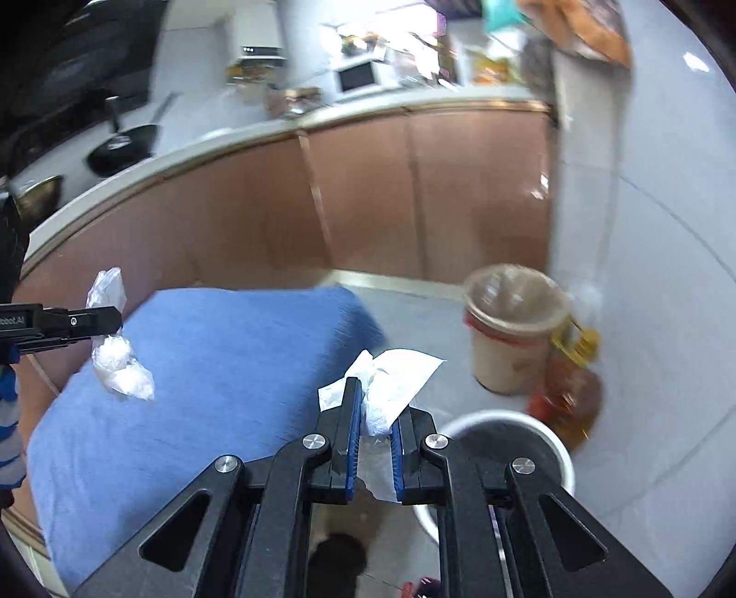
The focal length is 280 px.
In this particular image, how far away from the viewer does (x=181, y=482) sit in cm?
19.0

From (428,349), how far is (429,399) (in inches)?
8.07

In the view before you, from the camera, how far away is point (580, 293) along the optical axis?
608 millimetres

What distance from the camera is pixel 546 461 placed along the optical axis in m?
0.356

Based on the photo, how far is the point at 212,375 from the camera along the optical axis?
1.010 feet

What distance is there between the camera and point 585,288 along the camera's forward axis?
600 millimetres

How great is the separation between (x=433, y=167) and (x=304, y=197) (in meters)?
0.528

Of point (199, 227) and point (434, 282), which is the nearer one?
point (199, 227)

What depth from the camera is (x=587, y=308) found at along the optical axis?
0.589 meters

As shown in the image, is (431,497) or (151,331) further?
(151,331)

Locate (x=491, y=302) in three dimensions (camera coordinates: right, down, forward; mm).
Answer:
(319, -28, 726)

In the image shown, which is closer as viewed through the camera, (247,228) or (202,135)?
(247,228)

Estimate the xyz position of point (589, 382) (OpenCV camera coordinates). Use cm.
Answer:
(43.3, 14.0, 43.8)

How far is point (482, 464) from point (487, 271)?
29.00 inches

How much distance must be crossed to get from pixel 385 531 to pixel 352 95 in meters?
1.810

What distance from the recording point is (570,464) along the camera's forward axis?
0.305 meters

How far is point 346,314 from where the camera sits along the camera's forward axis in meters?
0.366

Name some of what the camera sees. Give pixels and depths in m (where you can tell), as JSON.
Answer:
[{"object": "dark liner", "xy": [515, 441], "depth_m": 0.411}, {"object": "beige bin", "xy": [515, 322]}]
